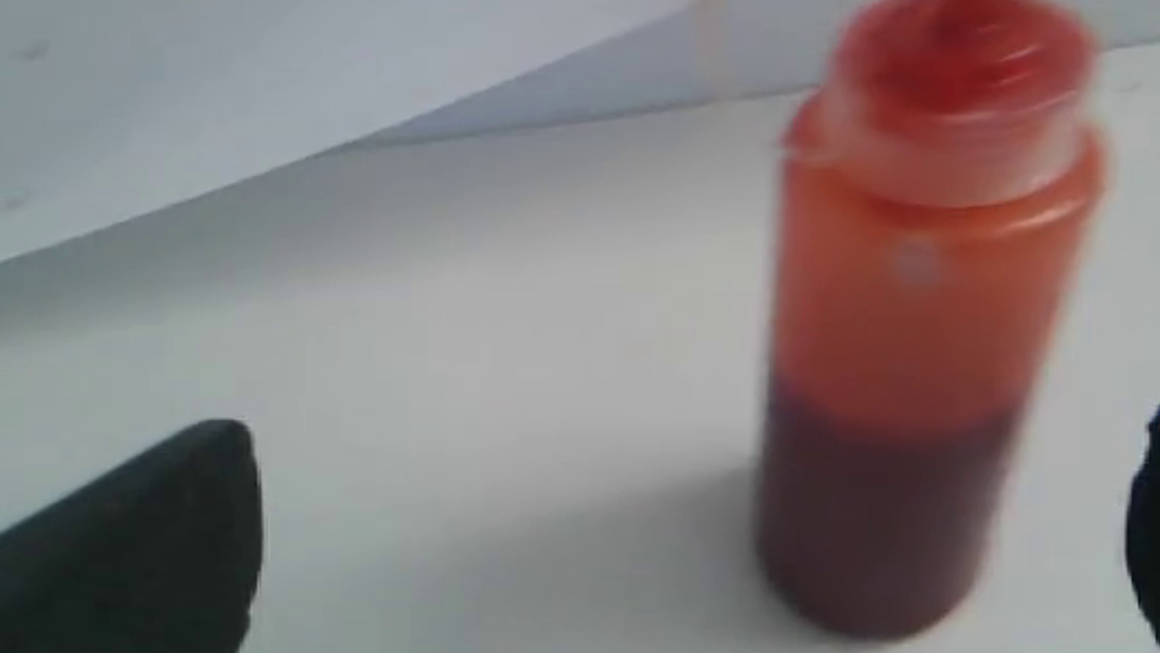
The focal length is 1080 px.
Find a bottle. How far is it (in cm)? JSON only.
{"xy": [943, 159], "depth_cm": 20.7}
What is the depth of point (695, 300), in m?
0.41
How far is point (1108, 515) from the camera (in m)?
0.34
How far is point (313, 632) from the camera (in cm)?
31.1
